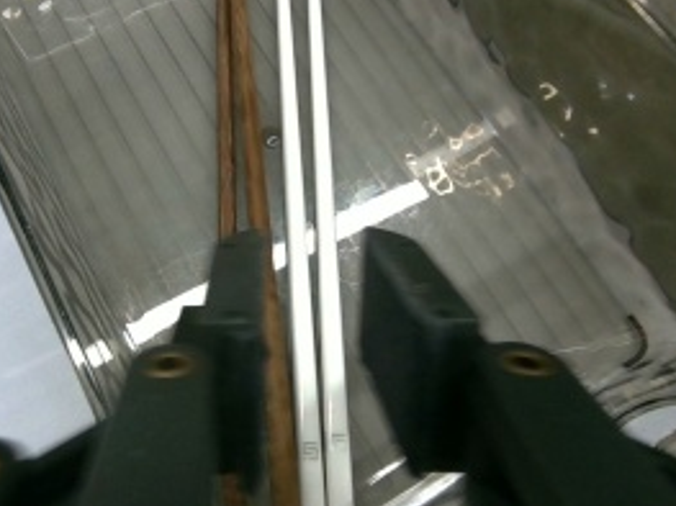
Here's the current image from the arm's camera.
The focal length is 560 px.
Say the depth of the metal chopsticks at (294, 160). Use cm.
19.3 centimetres
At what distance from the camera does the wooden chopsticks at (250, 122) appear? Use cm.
19.6 centimetres
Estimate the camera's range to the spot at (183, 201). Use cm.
18.8 centimetres
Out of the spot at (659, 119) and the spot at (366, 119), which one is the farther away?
The spot at (366, 119)
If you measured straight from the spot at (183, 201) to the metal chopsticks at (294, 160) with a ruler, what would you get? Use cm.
4.1 centimetres
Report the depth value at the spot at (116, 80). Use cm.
19.7 centimetres
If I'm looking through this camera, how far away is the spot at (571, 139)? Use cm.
18.7 centimetres
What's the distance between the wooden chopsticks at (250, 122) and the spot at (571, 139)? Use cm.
10.6 centimetres
